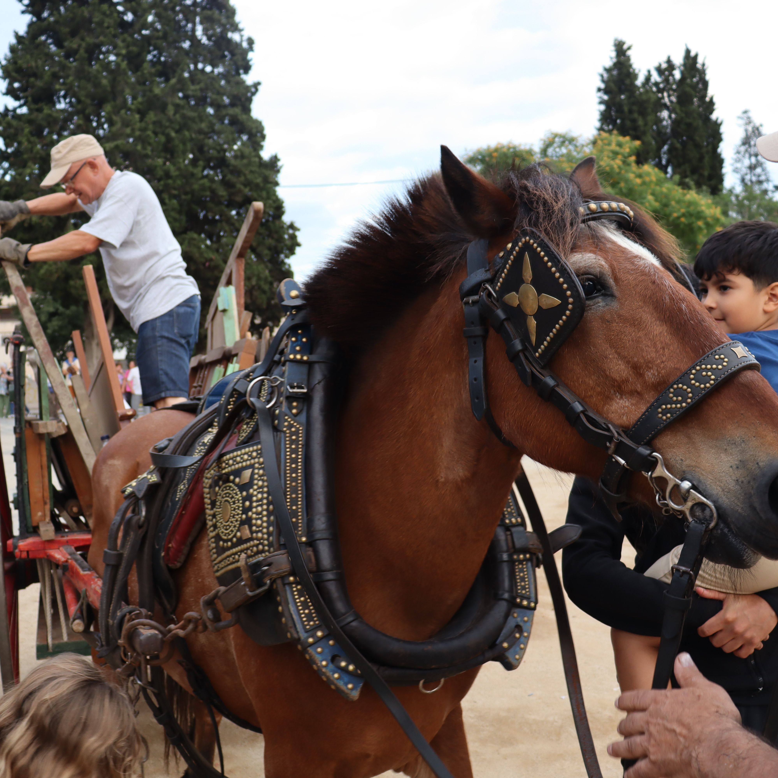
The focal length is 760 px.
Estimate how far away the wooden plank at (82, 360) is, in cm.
434.4
